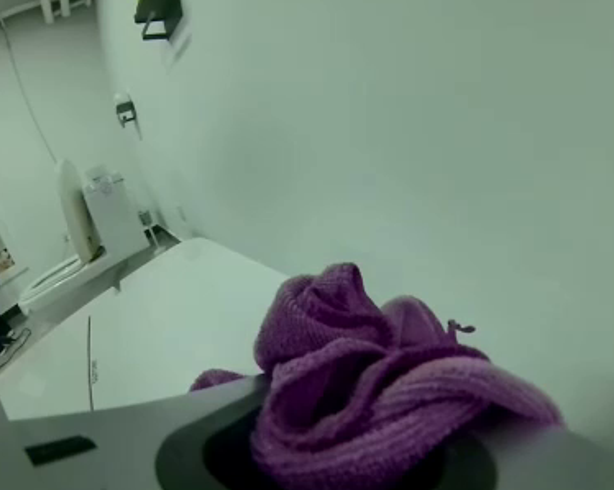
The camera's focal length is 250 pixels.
How far apart, point to point, are point (102, 354) and point (537, 156)?
[A] 737 millimeters
[B] 494 millimeters
B
What is the direct line distance between point (424, 87) and point (544, 300)?
[A] 161 millimeters
[B] 313 millimeters
B
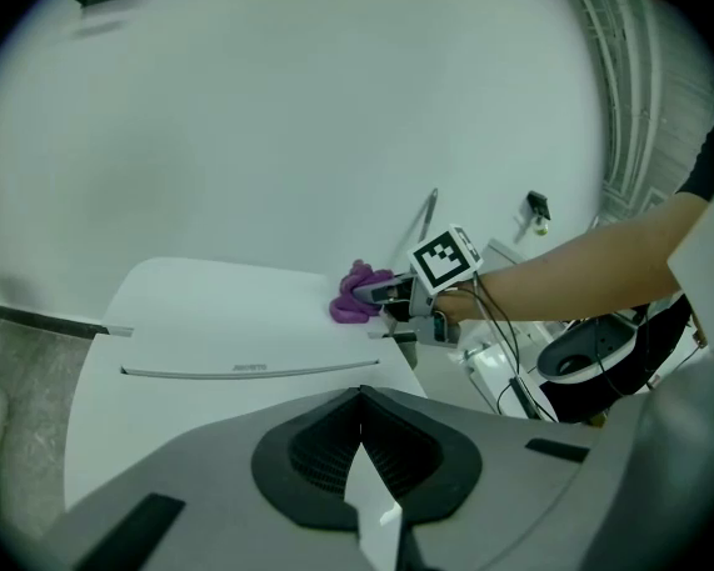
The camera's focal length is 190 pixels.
How far apart, point to point, are point (225, 248) and the purple cloth at pixel (348, 311)?
[A] 205 millimeters
[B] 760 millimeters
[C] 395 millimeters
[D] 1463 millimeters
C
What is the direct line distance between point (410, 220) and the closed lid at pixel (234, 336)?
[A] 156 millimeters
[B] 1209 millimeters
[C] 309 millimeters
[D] 612 millimeters
D
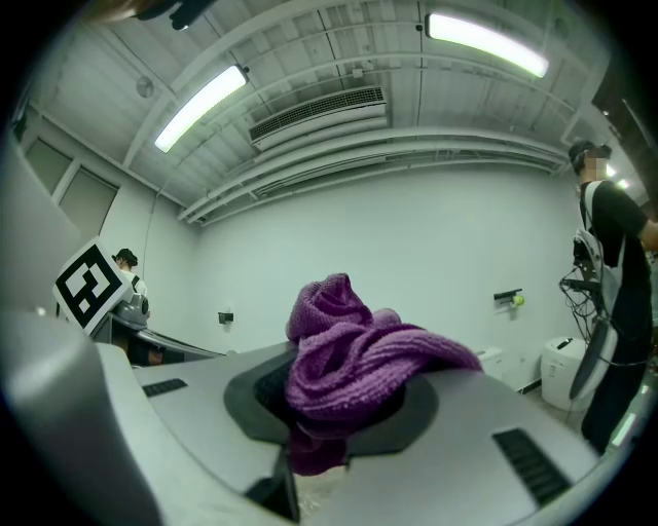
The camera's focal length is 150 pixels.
How far apart, point to point, are point (196, 174) and point (379, 185)?
[A] 2507 millimeters
[B] 4053 millimeters
A
What is the direct line distance between point (263, 301) and point (453, 336)?
[A] 689 millimeters
[B] 1140 millimeters
[C] 1888 millimeters
C
